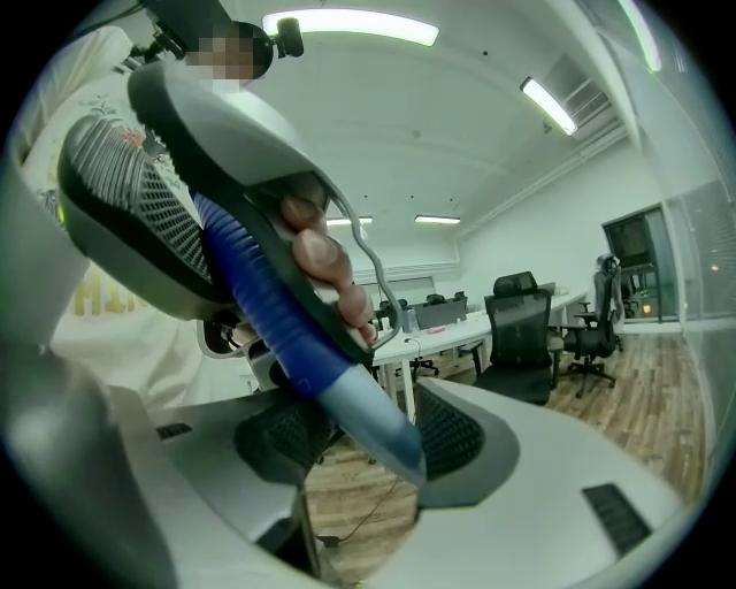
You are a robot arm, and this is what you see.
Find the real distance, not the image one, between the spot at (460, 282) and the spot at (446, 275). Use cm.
53 centimeters
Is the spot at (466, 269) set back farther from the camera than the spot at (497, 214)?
Yes
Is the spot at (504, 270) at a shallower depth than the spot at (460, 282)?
Yes
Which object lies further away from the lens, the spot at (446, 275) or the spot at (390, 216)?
The spot at (446, 275)
